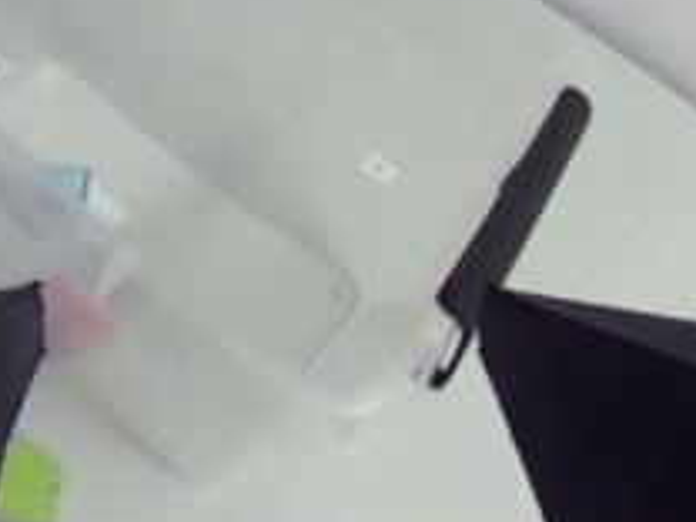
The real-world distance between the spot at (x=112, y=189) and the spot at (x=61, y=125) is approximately 5.1 cm.
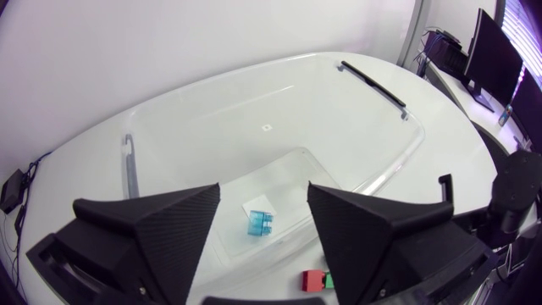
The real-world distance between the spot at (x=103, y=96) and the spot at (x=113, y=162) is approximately 21.1 cm.
